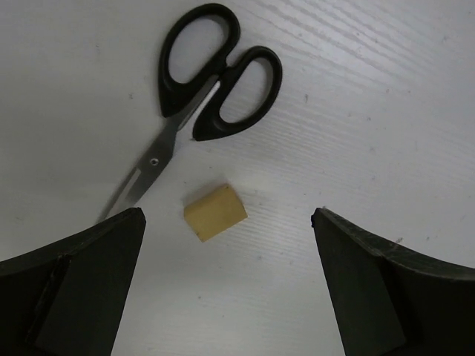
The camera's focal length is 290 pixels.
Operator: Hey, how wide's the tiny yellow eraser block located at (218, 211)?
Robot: Around 2.4cm across.
